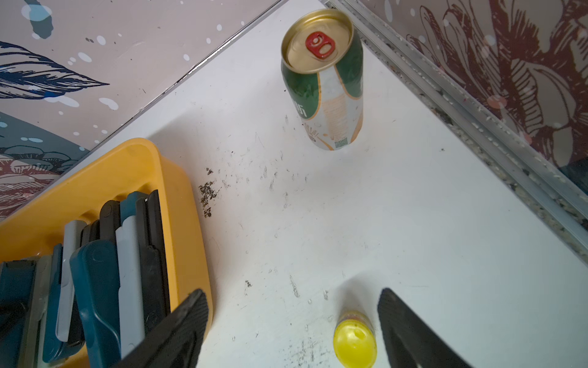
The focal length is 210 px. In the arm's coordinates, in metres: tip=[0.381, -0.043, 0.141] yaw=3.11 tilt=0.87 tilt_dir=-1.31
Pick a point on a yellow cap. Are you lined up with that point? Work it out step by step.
Yellow cap: at (354, 340)
Where the gripper would land if lowered straight down: (334, 280)
Offset right in the picture ≈ 0.017 m
Offset up in the picture ≈ -0.038 m
Picture right, in the arm's axes = (cos(yaw), sin(yaw)) = (cos(3.11), sin(3.11)) = (-1.000, 0.032)
Picture up, in the arm's axes = (-sin(yaw), cos(yaw)) = (-0.032, -1.000)
Move = offset right · picture right + offset up · picture up = 0.017 · (-1.000, 0.032) + (-0.038) · (-0.032, -1.000) = (-0.016, 0.039) m
Target = tip + move = (0.381, -0.043) + (-0.016, 0.039) = (0.365, -0.004) m
Distance to move = √((-0.016)² + 0.039²) = 0.042 m
Lined up (within 0.02 m)? 0.042 ≥ 0.02, so no
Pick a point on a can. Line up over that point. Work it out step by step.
Can: at (321, 44)
Where the gripper would land if lowered straight down: (334, 280)
Offset right in the picture ≈ 0.017 m (as if seen from straight overhead; perspective puts the point's pixel left of the landing spot)
Offset up in the picture ≈ 0.152 m
Picture right, in the arm's axes = (cos(yaw), sin(yaw)) = (cos(3.11), sin(3.11)) = (-1.000, 0.032)
Picture up, in the arm's axes = (-sin(yaw), cos(yaw)) = (-0.032, -1.000)
Move = offset right · picture right + offset up · picture up = 0.017 · (-1.000, 0.032) + 0.152 · (-0.032, -1.000) = (-0.022, -0.151) m
Target = tip + move = (0.381, -0.043) + (-0.022, -0.151) = (0.359, -0.194) m
Distance to move = √((-0.022)² + (-0.151)²) = 0.153 m
Lined up before the move (within 0.02 m)? 0.153 ≥ 0.02, so no
